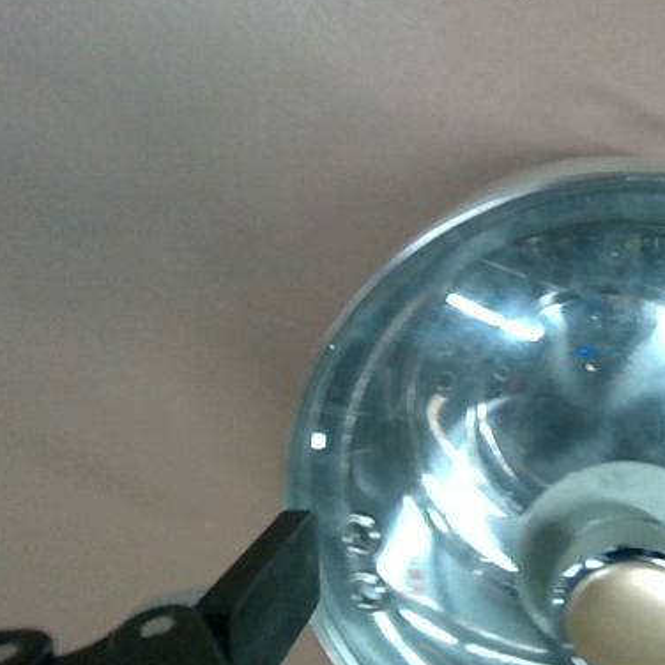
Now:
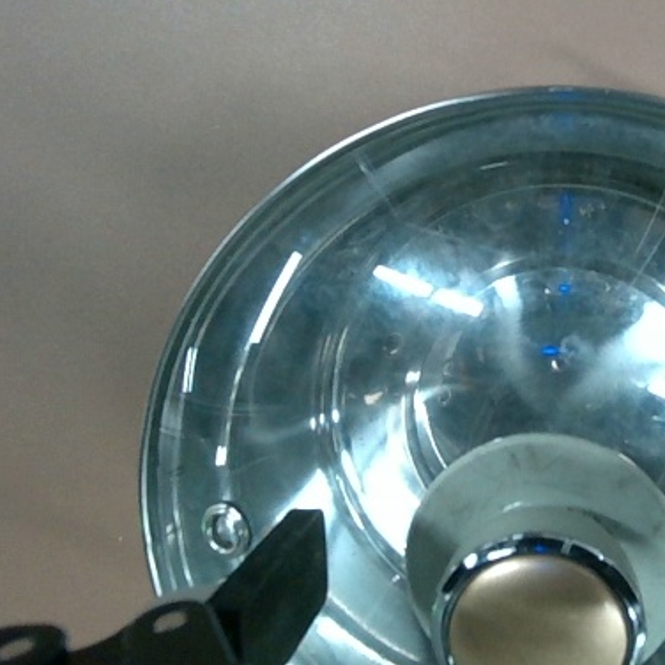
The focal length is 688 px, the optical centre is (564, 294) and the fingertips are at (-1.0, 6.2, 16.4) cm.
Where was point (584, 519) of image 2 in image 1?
[660, 529]
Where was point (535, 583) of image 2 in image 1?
[627, 583]
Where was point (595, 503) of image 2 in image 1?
out of view
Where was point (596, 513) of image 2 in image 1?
out of view
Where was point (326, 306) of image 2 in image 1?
[412, 339]
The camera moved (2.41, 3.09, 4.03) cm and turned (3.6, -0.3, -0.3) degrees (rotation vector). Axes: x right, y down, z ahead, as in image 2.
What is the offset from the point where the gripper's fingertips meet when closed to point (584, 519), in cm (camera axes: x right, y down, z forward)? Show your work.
Same point in image 1: (660, 529)
Lens distortion: small
Corrected for the turn = (660, 529) rotated by (-3.6, 0.3, 0.3) degrees = (665, 579)
Parallax in x = 665 - 584 = 81 px
Pixels from centre = 665 - 564 = 101 px
Depth = (focal length · move right - pixels from centre · move ahead) / parallax = (688 · 2.41 - 101 · 4.03) / 81 = (1658.08 - 407.03) / 81 = 1251.05 / 81 = 15.4 cm
Right of the camera = (x - centre x) · depth / focal length = (584 - 564) · 15.4 / 688 = 0.4 cm
Down from the camera = (y - centre y) · depth / focal length = (519 - 294) · 15.4 / 688 = 5.0 cm
Offset = (right, down, depth) - fingertips = (0.4, 5.0, 15.4) - (-1.0, 6.2, 16.4) = (1.4, -1.2, -1.0) cm
Is that point where the fingertips would close? maybe
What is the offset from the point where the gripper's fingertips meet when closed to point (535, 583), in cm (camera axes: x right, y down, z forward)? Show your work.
Same point in image 1: (627, 583)
Lens distortion: small
Corrected for the turn = (627, 583) rotated by (-3.6, 0.3, 0.3) degrees = (631, 636)
Parallax in x = 631 - 535 = 96 px
Pixels from centre = 631 - 564 = 67 px
Depth = (focal length · move right - pixels from centre · move ahead) / parallax = (688 · 2.41 - 67 · 4.03) / 96 = (1658.08 - 270.01) / 96 = 1388.07 / 96 = 14.5 cm
Right of the camera = (x - centre x) · depth / focal length = (535 - 564) · 14.5 / 688 = -0.6 cm
Down from the camera = (y - centre y) · depth / focal length = (583 - 294) · 14.5 / 688 = 6.1 cm
Offset = (right, down, depth) - fingertips = (-0.6, 6.1, 14.5) - (-1.0, 6.2, 16.4) = (0.4, -0.1, -1.9) cm
Is that point where the fingertips would close? yes
